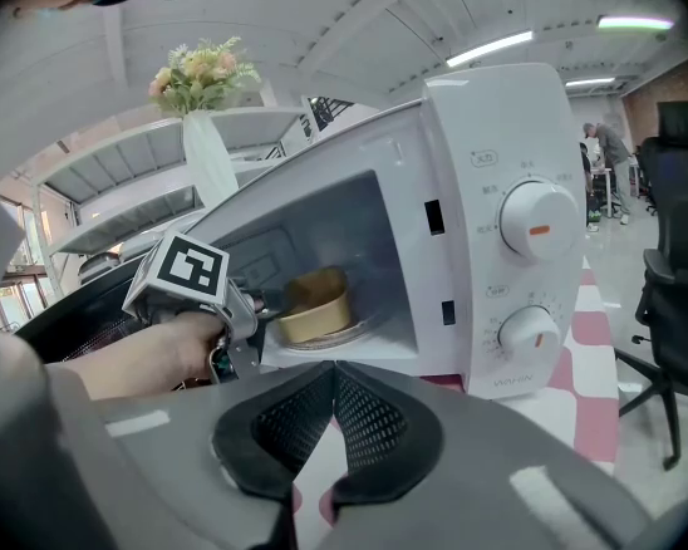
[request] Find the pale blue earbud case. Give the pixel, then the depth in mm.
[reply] I can't tell, because I don't see any pale blue earbud case.
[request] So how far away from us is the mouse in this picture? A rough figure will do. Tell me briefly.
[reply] I don't see a mouse.
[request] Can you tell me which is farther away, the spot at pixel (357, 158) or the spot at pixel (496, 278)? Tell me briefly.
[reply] It would be the spot at pixel (357, 158).
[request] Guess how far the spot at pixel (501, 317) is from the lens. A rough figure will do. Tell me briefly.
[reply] It's 101 mm away.
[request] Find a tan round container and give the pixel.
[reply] (318, 309)
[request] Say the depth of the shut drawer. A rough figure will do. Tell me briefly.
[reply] There isn't a shut drawer in this view.
